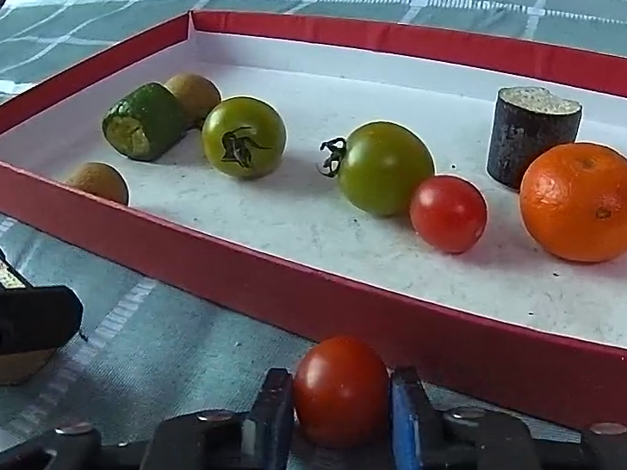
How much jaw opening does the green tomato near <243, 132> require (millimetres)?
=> 34 millimeters
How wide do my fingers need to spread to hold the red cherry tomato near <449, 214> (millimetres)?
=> 26 millimeters
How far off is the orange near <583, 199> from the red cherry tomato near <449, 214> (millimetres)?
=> 45 millimeters
